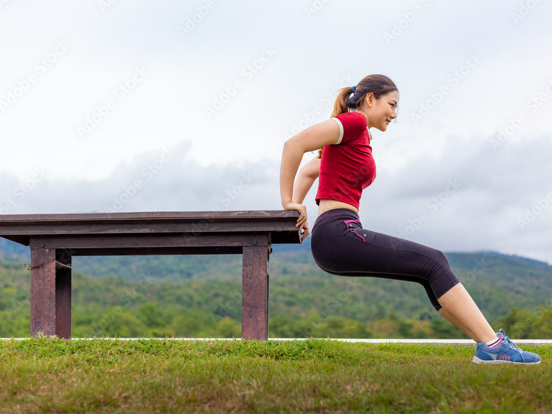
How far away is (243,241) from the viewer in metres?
4.45

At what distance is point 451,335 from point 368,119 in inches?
1794

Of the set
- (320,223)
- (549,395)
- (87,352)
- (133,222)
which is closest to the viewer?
(549,395)

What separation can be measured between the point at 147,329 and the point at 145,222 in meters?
43.1

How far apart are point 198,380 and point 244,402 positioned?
444mm

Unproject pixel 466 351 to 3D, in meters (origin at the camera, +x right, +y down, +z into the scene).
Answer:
(2.07, 1.58, 5.32)

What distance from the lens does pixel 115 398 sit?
8.18 feet

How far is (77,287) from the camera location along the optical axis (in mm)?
43824

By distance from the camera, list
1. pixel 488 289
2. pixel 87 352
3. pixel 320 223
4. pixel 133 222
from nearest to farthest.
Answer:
pixel 320 223 → pixel 87 352 → pixel 133 222 → pixel 488 289

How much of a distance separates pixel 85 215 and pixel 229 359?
2099 mm

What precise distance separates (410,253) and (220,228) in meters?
1.96

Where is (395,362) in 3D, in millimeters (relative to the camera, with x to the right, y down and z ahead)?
(907, 1179, 3689)

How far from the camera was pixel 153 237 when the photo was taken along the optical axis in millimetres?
4614

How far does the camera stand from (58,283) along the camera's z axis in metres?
5.13

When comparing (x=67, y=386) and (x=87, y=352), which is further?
(x=87, y=352)

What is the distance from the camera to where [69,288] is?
5.22 metres

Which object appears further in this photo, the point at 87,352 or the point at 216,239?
the point at 216,239

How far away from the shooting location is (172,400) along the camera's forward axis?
8.07 ft

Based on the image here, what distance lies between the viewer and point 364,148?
10.6 ft

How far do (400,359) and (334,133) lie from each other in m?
2.09

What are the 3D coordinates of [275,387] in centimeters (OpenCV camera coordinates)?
(0, 95, 258)

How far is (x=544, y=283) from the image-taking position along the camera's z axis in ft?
166

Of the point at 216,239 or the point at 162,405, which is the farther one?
the point at 216,239
